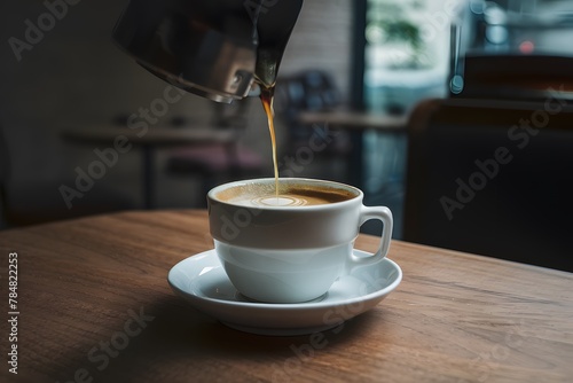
The white coffee cup — depth? (Unit: cm) A rough figure will do. Digits only.
63

Point [149, 317] — depth? (Unit: cm) A rough figure will do. Digits only.
65

The white saucer — depth? (Unit: cm) A rough figure will do. Digits only.
61

Point [315, 317] — depth? (Unit: cm) A rough figure will do. Digits only.
61

Point [288, 188] — depth? (Unit: cm) A rough figure will do. Digits only.
73

